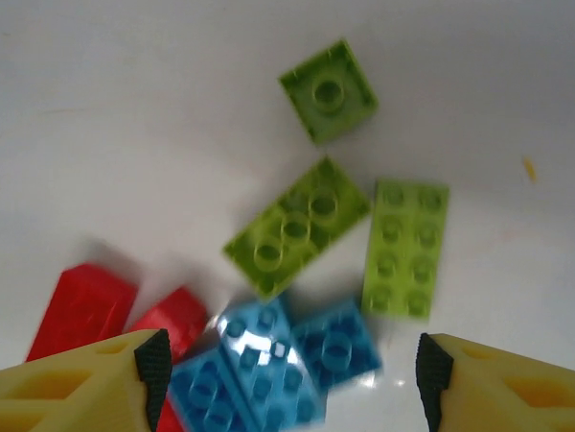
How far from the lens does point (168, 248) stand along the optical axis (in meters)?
0.195

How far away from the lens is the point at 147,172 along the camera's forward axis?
191 mm

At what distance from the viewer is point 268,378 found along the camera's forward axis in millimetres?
175

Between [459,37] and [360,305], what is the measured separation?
0.425 feet

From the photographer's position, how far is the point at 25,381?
0.216 feet

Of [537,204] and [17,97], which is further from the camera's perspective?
[17,97]

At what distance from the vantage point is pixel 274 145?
0.181m

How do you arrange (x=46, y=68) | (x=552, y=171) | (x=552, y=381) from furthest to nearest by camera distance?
(x=46, y=68) → (x=552, y=171) → (x=552, y=381)

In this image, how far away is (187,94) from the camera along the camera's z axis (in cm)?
18.4

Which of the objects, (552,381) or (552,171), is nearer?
(552,381)

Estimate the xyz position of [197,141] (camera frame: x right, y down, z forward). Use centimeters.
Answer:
(-4.4, -3.7, 18.6)

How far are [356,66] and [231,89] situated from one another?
62 millimetres

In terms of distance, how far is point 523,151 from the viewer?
0.166m

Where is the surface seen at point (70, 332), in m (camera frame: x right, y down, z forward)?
(-0.108, 0.058, 0.186)

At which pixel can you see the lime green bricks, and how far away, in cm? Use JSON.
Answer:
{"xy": [294, 229], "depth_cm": 16.6}

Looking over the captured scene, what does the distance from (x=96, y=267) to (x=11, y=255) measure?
0.180ft

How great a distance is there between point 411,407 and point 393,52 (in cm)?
17.1

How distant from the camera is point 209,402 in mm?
179
